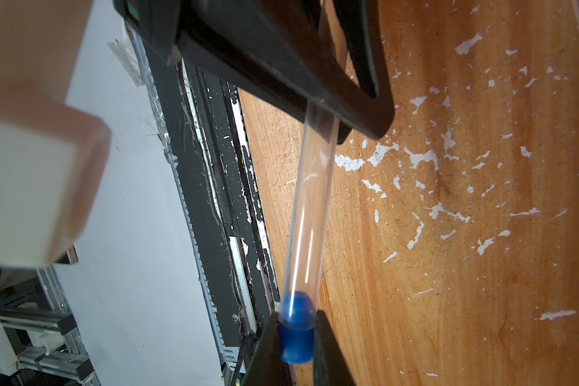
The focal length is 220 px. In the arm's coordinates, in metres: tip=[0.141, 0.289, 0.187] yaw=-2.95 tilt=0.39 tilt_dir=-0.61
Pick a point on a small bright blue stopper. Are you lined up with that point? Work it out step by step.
Small bright blue stopper: pixel (297, 333)
Where the gripper would land: (299, 323)
Gap right in the image ~ 0.003 m
Gap up in the image ~ 0.006 m, after correcting for the viewing angle (in raw pixels, the point is below the landing spot)
Image right, in the arm's axes = (cos(yaw), sin(yaw)) = (cos(-2.95), sin(-2.95)) = (-0.982, -0.190)
Image up, in the arm's axes = (-sin(yaw), cos(yaw)) = (0.190, -0.982)
Move = gap right * image right + gap up * image up = 0.003 * (-0.982, -0.190) + 0.006 * (0.190, -0.982) = (-0.002, -0.006) m
Goal = tip + move = (0.141, 0.289) + (-0.002, -0.006) = (0.139, 0.283) m
Distance to move = sqrt((-0.002)**2 + (-0.006)**2) = 0.006 m
Lined up (within 0.02 m)? 0.006 < 0.02, so yes
